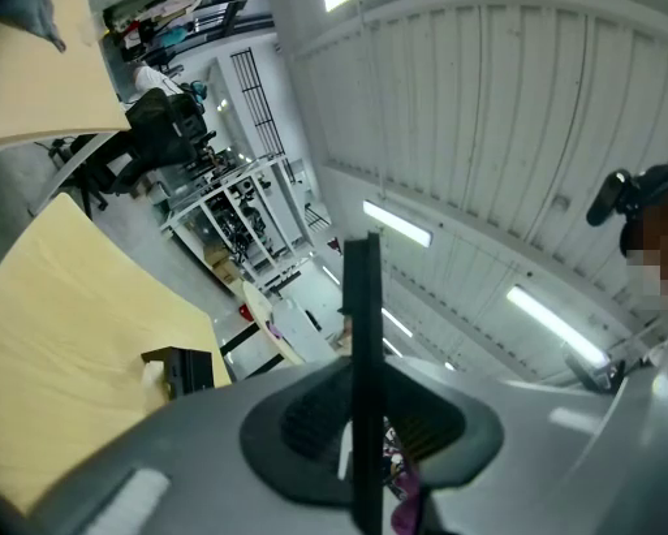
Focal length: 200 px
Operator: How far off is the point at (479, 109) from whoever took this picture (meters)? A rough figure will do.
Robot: I'd estimate 1.04 m.
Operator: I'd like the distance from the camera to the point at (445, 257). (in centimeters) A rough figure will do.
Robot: It's 241 cm away.
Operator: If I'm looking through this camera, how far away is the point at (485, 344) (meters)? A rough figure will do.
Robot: Approximately 2.46 m.
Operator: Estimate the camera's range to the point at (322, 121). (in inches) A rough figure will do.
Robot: Maybe 113 in.
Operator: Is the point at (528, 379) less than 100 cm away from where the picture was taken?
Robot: No
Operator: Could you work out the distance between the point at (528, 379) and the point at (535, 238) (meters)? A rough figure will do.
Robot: Roughly 2.36 m in a straight line.
